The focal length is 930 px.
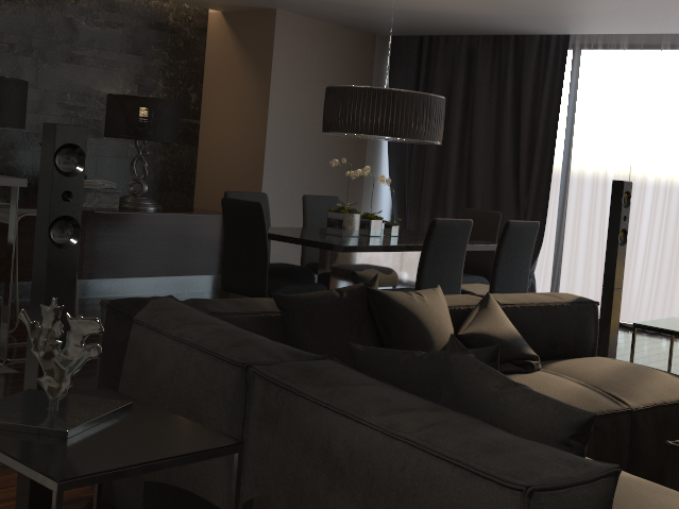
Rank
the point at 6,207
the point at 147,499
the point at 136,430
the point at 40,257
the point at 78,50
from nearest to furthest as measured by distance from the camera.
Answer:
the point at 136,430
the point at 40,257
the point at 147,499
the point at 6,207
the point at 78,50

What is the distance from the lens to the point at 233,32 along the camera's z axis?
338 inches

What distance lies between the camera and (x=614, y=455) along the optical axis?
135 inches

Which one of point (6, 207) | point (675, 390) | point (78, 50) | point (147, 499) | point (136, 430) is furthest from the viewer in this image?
point (78, 50)

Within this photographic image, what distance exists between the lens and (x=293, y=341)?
3474 millimetres

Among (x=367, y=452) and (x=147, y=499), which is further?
(x=147, y=499)

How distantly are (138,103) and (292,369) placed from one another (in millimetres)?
5819

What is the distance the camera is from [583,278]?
8227 mm

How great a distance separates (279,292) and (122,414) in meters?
3.12

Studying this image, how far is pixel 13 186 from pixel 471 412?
3612mm

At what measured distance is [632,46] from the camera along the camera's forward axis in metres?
7.82

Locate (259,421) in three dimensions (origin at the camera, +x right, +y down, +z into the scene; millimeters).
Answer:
(-197, 422, 2458)

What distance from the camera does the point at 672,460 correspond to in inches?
122

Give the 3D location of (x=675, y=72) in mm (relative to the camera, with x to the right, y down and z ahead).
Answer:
(2841, -1543, 7581)

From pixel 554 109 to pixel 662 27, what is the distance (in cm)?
151

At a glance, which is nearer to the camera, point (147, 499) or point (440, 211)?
point (147, 499)

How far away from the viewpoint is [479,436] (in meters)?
1.94

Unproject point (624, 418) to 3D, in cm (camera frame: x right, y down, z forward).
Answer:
(108, 63, 349)

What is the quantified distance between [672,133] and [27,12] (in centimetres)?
533

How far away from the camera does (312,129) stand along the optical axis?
342 inches

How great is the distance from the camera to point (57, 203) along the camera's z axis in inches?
108

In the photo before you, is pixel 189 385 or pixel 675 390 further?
pixel 675 390

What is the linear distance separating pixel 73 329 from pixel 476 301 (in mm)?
2181
